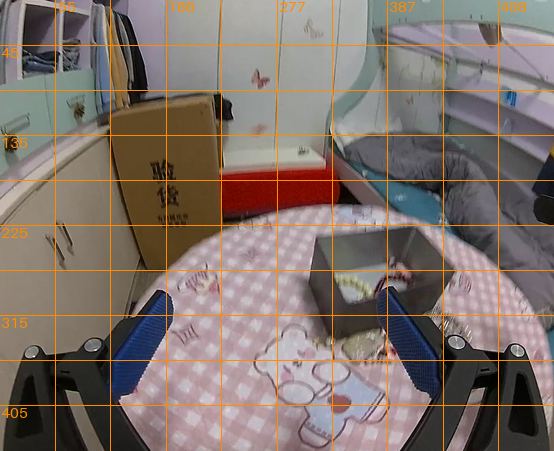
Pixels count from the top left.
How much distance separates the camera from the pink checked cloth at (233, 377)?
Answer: 20.2 centimetres.
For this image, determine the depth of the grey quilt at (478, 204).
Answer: 74.3 centimetres.
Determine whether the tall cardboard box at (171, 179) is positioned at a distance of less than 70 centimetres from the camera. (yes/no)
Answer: No.
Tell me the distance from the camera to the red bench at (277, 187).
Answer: 151.3 centimetres.
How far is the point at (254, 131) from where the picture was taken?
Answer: 164.7 centimetres.
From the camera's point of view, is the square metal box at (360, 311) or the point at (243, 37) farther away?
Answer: The point at (243, 37).
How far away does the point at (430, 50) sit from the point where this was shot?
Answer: 139.7 centimetres.
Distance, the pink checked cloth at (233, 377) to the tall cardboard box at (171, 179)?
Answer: 95.0 centimetres.
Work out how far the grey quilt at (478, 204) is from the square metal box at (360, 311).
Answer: 88.9 centimetres.
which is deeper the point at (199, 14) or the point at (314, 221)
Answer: The point at (199, 14).
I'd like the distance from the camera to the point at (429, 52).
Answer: 142.3 centimetres.
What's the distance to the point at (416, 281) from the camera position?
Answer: 29.3 centimetres.
